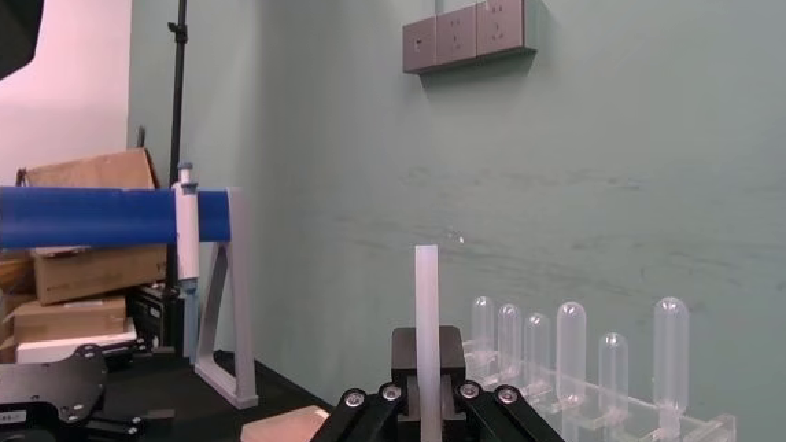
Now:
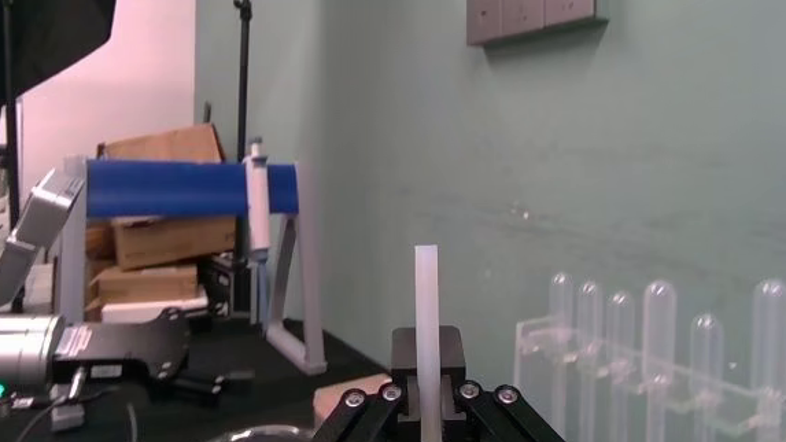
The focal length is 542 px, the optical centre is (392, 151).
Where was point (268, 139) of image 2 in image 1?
[200, 164]
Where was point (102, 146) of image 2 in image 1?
[22, 172]
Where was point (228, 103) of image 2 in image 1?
[161, 127]
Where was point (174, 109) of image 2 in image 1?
[105, 133]
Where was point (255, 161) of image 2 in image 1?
[185, 187]
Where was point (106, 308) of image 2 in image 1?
[21, 347]
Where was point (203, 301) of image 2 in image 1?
[132, 335]
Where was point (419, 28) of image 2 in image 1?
[357, 54]
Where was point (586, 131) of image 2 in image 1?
[516, 156]
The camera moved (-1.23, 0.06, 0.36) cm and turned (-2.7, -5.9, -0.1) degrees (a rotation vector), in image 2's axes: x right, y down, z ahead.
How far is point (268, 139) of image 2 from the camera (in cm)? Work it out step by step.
Same point in image 1: (200, 164)
Lens distortion: small
Without the rotation = (200, 164) rotated by (2.7, 5.9, 0.1) degrees = (261, 138)
Parallax in x = 261 - 268 = -7 px, too small to triangulate
Depth by eye ~ 181.9 cm
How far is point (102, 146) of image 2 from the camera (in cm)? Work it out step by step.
Same point in image 1: (22, 172)
Lens distortion: small
Without the rotation = (22, 172) rotated by (2.7, 5.9, 0.1) degrees = (99, 145)
Parallax in x = 99 - 102 = -3 px, too small to triangulate
Depth by eye ~ 184.5 cm
